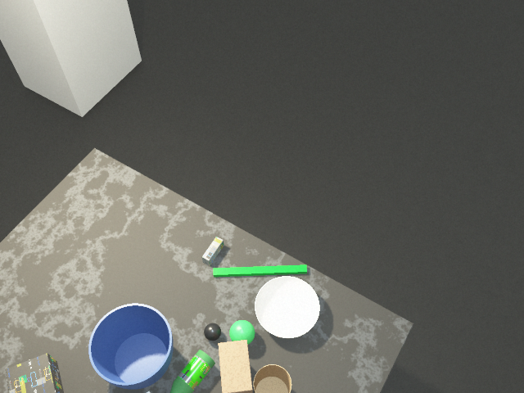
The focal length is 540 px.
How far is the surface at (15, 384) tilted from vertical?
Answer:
90 deg
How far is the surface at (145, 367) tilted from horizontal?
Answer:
0 deg
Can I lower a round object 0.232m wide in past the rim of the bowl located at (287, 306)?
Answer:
nope
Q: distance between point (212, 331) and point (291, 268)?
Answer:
0.252m
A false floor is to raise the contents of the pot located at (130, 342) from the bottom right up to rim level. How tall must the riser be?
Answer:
0.119m
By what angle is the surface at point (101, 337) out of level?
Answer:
83 deg
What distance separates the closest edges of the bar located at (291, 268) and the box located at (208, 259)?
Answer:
0.015m
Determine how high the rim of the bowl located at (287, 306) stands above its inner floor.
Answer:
0.038m
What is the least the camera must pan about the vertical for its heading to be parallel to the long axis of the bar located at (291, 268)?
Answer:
87 deg
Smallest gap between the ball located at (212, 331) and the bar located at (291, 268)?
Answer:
0.126m
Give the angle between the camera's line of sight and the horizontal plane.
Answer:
57 deg
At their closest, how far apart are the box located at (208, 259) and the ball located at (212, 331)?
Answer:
0.156m
